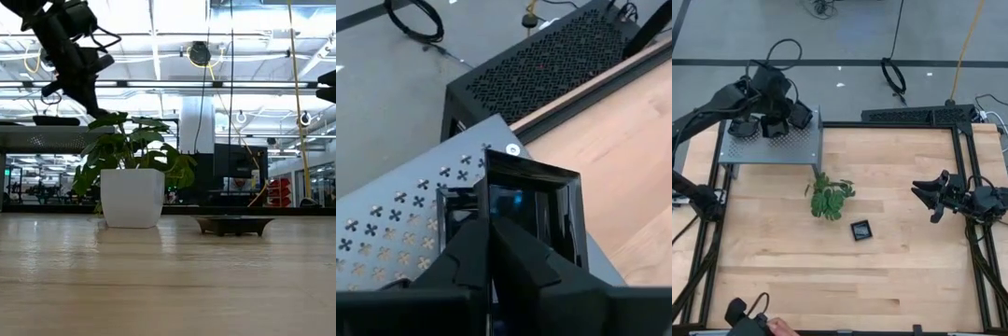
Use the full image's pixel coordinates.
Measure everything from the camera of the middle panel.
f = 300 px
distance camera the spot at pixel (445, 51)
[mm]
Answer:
Approximately 1429 mm
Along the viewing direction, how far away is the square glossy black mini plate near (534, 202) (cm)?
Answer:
Approximately 13.3 cm
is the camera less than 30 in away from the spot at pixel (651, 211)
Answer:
Yes
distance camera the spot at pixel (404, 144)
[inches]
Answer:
Approximately 47.6 in
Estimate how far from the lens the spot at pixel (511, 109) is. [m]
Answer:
Approximately 0.723 m
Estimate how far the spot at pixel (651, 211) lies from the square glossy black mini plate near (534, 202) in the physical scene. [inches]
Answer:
Approximately 12.1 in
